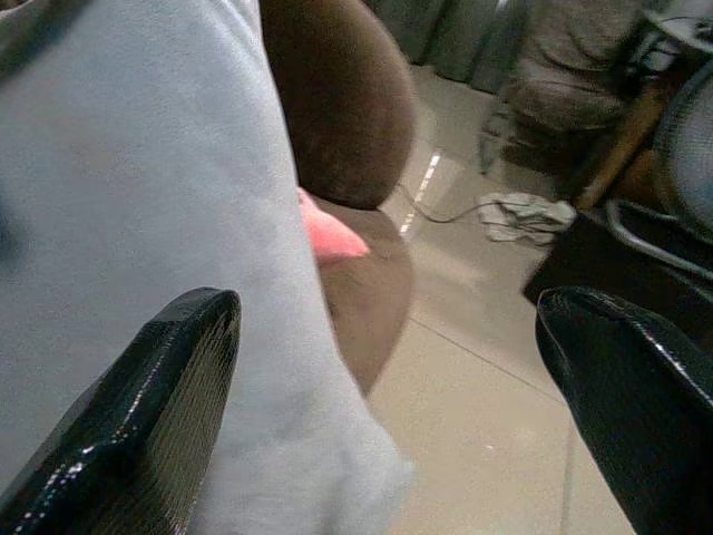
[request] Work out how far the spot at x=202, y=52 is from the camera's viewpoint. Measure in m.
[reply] 0.180 m
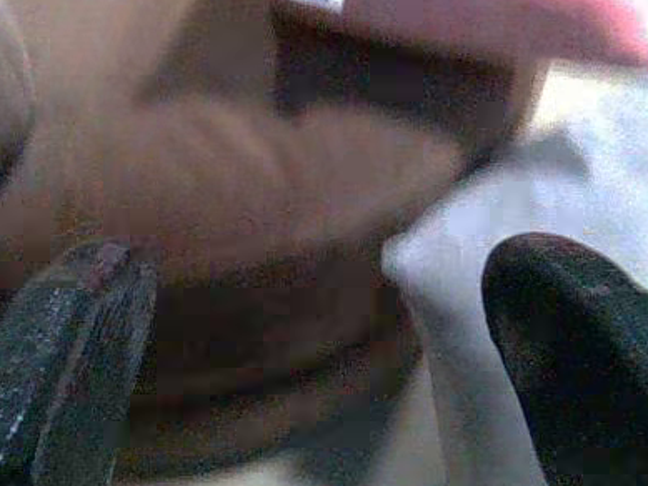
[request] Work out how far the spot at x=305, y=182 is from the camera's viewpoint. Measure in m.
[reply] 0.434 m
